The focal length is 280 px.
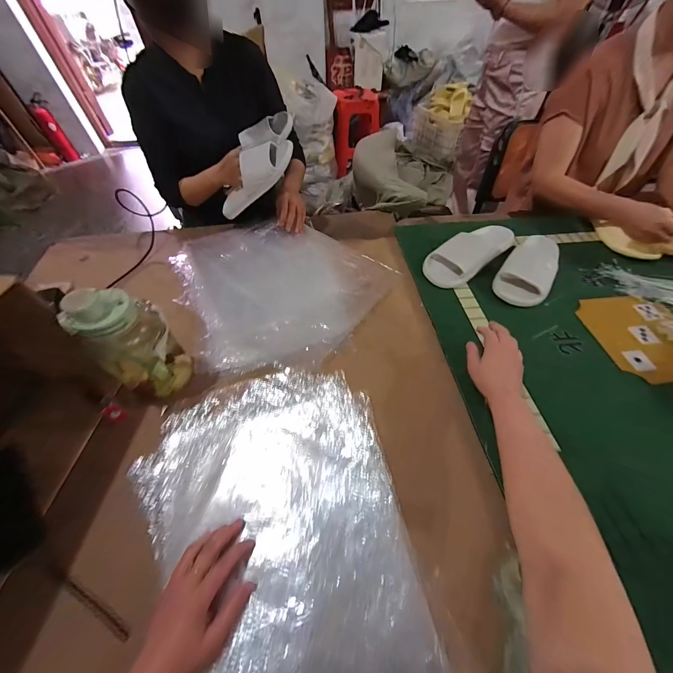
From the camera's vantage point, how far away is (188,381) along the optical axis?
522 mm

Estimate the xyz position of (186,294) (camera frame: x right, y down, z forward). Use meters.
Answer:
(-0.347, -0.097, 0.660)

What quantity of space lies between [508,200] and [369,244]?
2.318ft

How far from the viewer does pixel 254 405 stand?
495 mm

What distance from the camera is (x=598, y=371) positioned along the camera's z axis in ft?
1.69

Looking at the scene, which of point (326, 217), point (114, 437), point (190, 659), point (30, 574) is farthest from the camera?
point (326, 217)

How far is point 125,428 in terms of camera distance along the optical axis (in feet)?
1.56

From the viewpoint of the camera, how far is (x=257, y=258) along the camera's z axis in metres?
0.69

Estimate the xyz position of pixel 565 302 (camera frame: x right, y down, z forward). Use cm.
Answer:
(51.9, -7.7, 64.4)

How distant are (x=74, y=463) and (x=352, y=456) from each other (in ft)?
1.43

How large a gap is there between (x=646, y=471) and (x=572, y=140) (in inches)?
34.35

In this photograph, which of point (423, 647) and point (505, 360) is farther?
point (505, 360)

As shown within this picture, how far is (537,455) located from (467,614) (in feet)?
0.68

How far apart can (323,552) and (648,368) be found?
685 mm

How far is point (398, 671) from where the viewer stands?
12.39 inches

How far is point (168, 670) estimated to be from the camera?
0.28 m

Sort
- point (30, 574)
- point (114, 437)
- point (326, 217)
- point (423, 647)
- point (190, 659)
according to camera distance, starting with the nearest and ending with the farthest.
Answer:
point (190, 659)
point (423, 647)
point (30, 574)
point (114, 437)
point (326, 217)

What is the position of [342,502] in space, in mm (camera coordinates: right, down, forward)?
(9, 240, 410)

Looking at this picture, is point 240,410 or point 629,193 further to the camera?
point 629,193

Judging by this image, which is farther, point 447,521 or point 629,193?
point 629,193

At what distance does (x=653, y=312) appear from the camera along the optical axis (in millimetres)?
635

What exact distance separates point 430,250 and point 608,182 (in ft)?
2.17

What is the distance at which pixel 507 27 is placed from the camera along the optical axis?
1.14 meters
